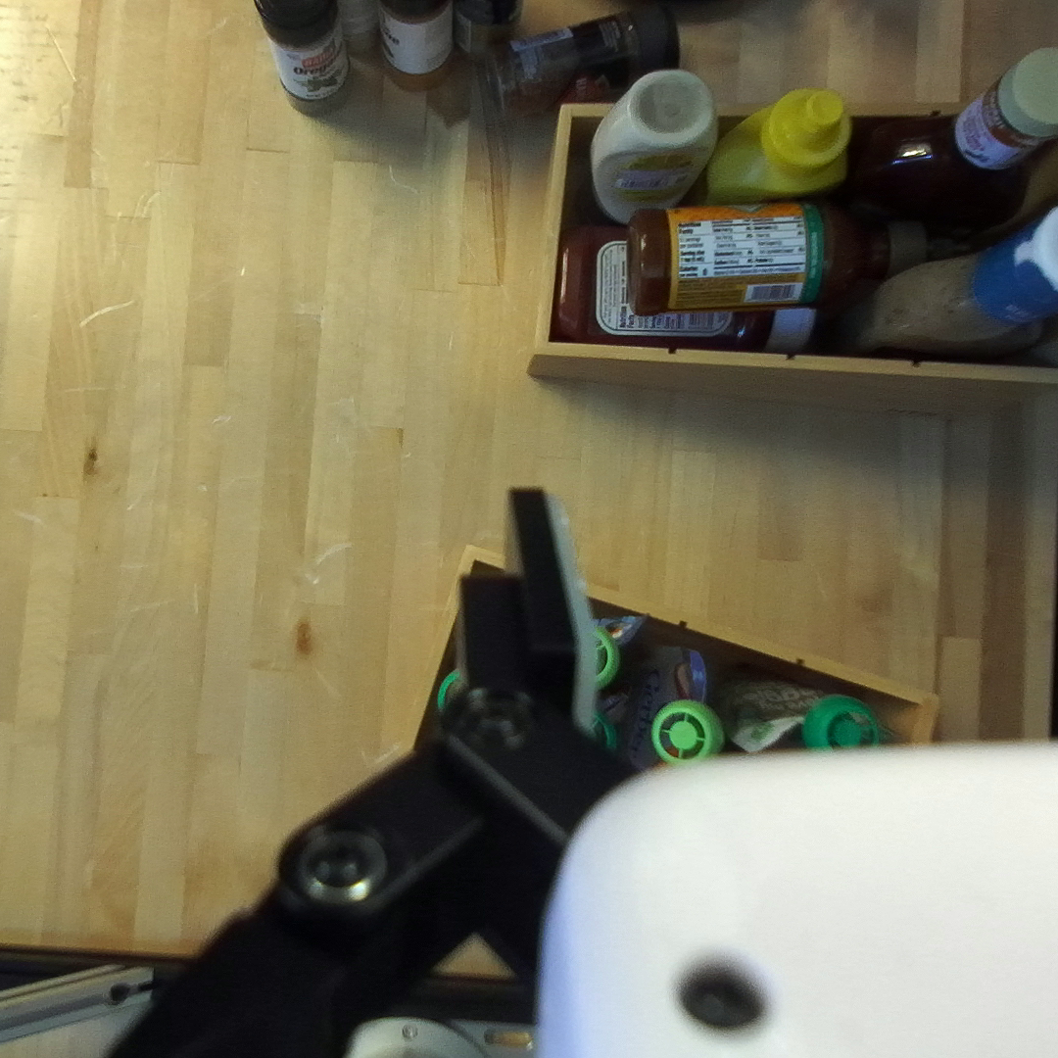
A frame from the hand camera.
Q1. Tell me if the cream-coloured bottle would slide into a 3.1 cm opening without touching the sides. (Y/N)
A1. N

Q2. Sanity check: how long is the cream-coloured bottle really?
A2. 9.0 cm

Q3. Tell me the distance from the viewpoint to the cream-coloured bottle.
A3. 50.4 cm

